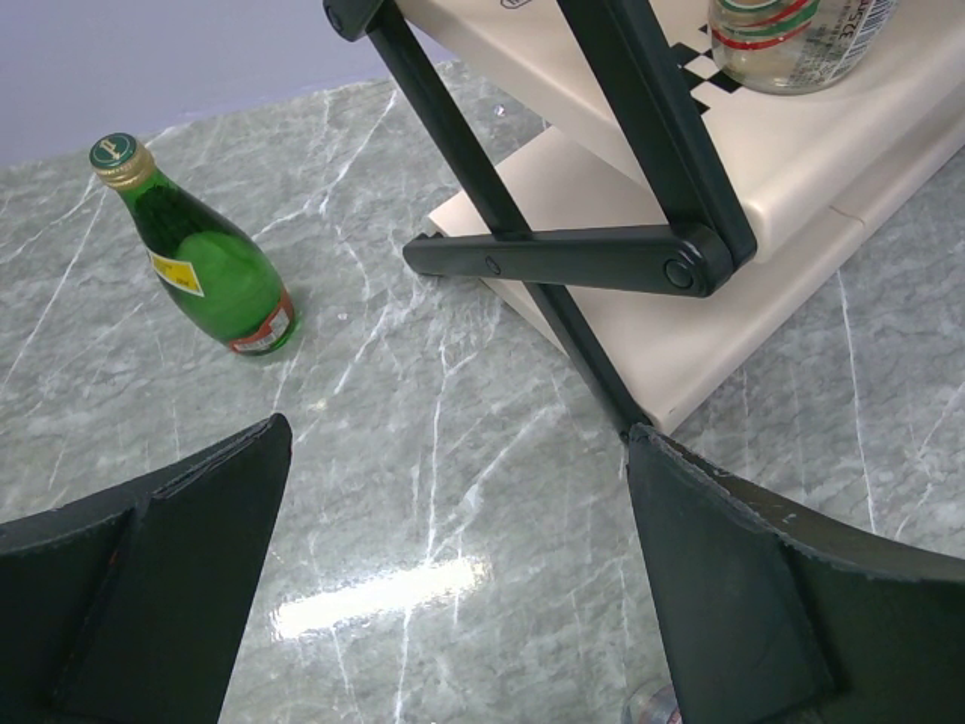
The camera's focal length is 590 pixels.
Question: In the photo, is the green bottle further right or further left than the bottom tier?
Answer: left

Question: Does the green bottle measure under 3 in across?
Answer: yes

